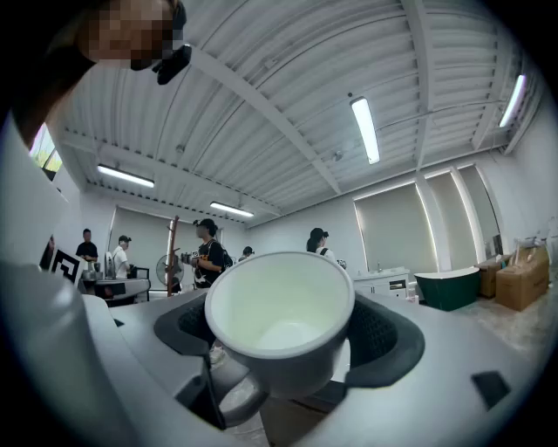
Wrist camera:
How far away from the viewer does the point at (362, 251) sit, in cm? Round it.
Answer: Approximately 298 cm.
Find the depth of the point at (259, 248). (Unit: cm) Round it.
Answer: Estimated at 526 cm.
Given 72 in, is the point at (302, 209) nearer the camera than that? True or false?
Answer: false
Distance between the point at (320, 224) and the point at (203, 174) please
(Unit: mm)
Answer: Roughly 3354 mm in a straight line.
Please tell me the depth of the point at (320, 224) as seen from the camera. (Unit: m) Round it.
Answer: It's roughly 3.84 m from the lens.
